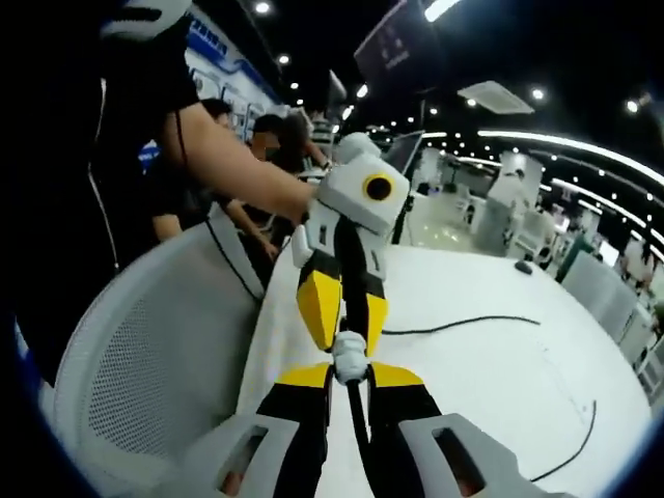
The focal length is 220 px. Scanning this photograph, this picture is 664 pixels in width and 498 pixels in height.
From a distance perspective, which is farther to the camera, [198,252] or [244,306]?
[244,306]

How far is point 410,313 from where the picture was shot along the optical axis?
42.2 centimetres

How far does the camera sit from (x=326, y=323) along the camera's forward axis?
0.126m

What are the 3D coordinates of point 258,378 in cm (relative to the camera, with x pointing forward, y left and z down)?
(24.1, 10.5, 15.5)

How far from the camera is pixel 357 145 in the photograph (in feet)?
0.651

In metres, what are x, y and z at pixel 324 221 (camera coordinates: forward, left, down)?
(0.189, 0.014, -0.032)

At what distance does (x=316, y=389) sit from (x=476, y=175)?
6032 millimetres

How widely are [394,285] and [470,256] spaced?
0.507m

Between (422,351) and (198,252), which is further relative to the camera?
(422,351)

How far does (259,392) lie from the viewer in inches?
8.76

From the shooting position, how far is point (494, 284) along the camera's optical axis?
1.987ft

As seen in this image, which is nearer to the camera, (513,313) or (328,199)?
(328,199)

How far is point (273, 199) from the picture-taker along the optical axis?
0.941ft

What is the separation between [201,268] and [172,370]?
5.84 inches

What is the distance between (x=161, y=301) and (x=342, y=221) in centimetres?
21.8

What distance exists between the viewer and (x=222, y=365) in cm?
23.1

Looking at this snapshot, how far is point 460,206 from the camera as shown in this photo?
4.359 m

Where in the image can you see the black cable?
(358, 414)
